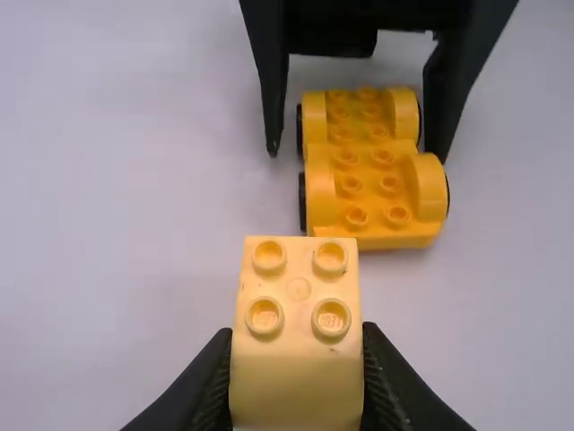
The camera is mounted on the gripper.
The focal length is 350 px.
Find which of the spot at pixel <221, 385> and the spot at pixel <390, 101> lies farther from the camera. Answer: the spot at pixel <390, 101>
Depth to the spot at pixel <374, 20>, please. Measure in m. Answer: 0.185 m
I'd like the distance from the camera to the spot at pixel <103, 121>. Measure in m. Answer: 0.219 m
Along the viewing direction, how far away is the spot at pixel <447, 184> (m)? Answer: 0.140 m
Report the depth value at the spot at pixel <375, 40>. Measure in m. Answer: 0.202 m
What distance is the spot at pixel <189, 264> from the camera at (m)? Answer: 0.157 m
